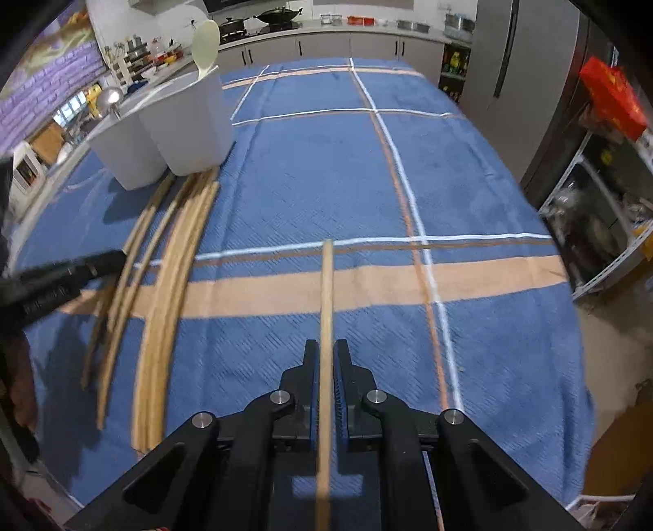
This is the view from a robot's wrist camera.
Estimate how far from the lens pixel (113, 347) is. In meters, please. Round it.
0.14
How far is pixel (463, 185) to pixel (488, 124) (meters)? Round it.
1.60
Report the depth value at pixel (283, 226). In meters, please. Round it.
0.17
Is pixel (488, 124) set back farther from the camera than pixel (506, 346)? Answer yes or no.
Yes
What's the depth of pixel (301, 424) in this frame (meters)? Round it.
0.07
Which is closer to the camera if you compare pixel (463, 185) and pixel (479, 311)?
pixel (479, 311)
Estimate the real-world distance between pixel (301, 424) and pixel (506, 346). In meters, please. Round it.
0.13
